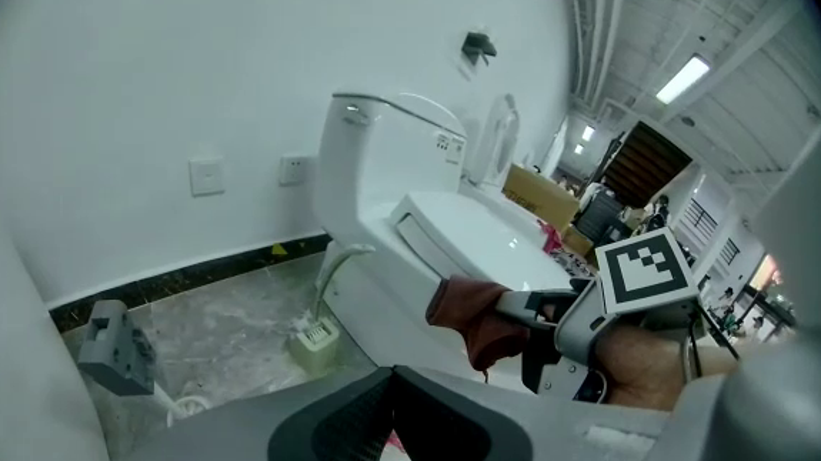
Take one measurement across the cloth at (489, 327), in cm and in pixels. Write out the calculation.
Physical size ≈ 12.1 cm
Edges: (442, 280), (516, 354)
Apparent size = √((516 - 442)² + (354 - 280)²) = 105 px
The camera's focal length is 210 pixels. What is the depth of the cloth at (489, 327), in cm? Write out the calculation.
Depth = focal length · physical size / apparent size = 210 · 12.1 / 105 = 24.2 cm
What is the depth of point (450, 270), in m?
0.306
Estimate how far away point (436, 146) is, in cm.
51.9
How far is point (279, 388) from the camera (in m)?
0.439
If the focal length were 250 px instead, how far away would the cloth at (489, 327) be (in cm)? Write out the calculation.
Depth = focal length · physical size / apparent size = 250 · 12.1 / 105 = 28.8 cm
